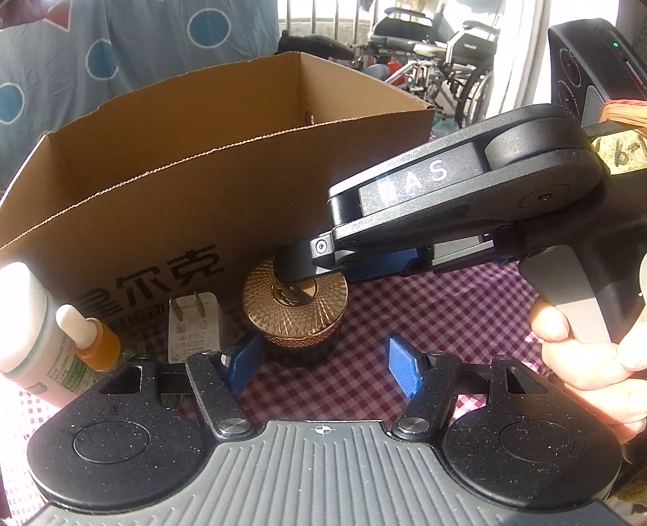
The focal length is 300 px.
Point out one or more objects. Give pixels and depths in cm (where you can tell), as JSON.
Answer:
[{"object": "white-capped green bottle", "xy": [28, 336]}, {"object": "open cardboard box", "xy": [201, 194], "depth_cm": 13.0}, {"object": "white plug adapter", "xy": [193, 325], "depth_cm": 13.3}, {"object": "gold patterned lid", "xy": [297, 309], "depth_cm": 14.5}, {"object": "small orange dropper bottle", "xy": [93, 340], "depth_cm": 9.2}]

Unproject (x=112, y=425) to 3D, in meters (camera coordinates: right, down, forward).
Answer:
(-0.048, 0.036, 0.049)

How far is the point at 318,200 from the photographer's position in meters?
0.171

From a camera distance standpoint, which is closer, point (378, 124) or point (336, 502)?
point (336, 502)

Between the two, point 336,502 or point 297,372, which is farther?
point 297,372

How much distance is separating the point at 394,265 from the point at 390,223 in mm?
78

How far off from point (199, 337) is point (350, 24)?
1.819 m

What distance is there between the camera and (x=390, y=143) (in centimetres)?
16.4

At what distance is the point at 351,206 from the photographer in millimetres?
88

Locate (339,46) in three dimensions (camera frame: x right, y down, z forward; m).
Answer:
(0.053, -0.817, 0.911)

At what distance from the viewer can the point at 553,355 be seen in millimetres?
93

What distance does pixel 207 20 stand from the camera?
933mm

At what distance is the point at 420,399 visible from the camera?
70 mm

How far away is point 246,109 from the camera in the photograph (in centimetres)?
29.2

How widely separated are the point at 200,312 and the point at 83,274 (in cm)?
6.9

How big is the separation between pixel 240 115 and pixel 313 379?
277 millimetres

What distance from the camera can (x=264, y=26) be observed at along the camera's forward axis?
107.8cm

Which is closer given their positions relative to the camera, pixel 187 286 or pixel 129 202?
pixel 129 202
